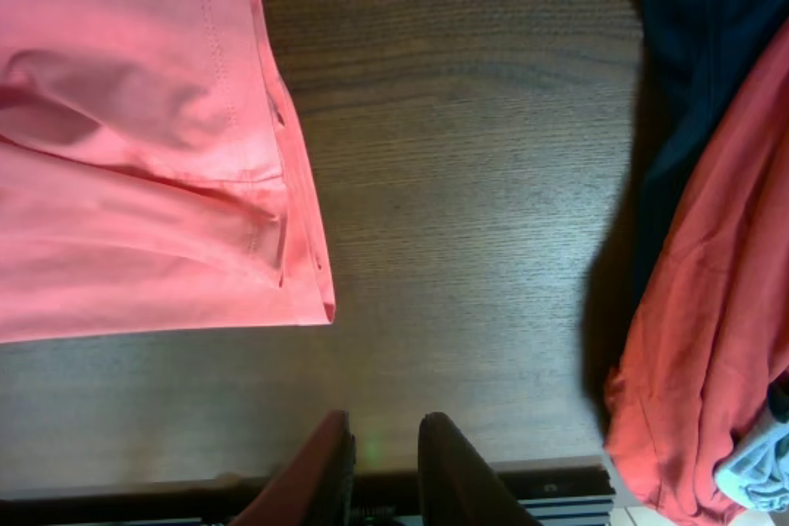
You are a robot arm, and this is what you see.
Question: Give the straight-line distance between the pink fabric @ [119, 209] and the tool tip. [inches] Reply in plain English.
Answer: Straight-line range from the fingertips to the pink fabric @ [119, 209]: 8.9 in.

Question: sideways move needed to align with the red garment @ [748, 287]? [inches] Answer in a sentence.
Answer: The side-to-side move that centers the gripper on the red garment @ [748, 287] is 6.9 in to the right.

Question: How much further along its pointing direction must the tool tip go to reach the level of the red garment @ [748, 287]? [inches] Answer in a sentence.
Answer: The remaining forward travel before the fingers are even with the red garment @ [748, 287] is 5.2 in.

